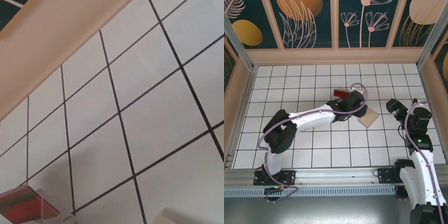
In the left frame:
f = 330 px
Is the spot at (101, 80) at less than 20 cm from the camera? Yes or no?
No.

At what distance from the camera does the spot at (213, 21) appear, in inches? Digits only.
16

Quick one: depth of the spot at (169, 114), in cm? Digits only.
38

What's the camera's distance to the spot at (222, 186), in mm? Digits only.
293

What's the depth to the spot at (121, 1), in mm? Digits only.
560

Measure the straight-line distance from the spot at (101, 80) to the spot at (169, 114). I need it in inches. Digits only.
6

